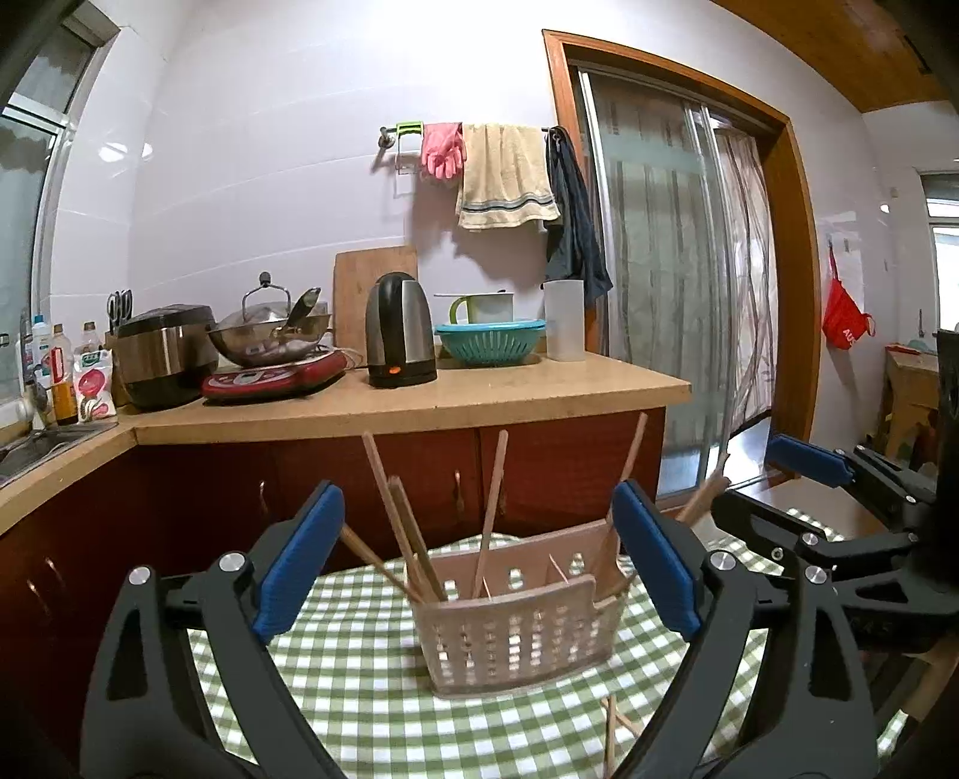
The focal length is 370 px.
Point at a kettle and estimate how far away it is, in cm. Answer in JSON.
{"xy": [401, 358], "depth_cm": 70.9}
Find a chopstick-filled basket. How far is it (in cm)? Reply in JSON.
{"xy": [534, 625], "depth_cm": 23.5}
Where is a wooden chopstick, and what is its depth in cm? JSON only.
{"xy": [494, 501], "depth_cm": 28.2}
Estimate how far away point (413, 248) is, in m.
1.042
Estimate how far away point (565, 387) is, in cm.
64.9
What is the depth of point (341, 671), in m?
0.273
